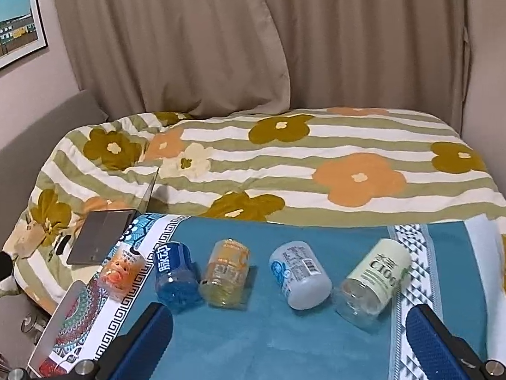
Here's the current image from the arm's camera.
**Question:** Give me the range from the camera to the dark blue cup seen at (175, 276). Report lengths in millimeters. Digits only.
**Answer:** 364

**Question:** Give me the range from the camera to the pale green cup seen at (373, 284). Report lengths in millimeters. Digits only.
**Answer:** 317

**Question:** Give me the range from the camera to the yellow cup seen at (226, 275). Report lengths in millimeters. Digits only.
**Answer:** 363

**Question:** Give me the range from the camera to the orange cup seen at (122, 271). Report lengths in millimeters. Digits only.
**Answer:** 398

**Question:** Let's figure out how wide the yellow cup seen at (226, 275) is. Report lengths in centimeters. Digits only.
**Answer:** 6.0

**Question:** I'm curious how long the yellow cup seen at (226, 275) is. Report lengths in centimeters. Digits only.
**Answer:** 9.9

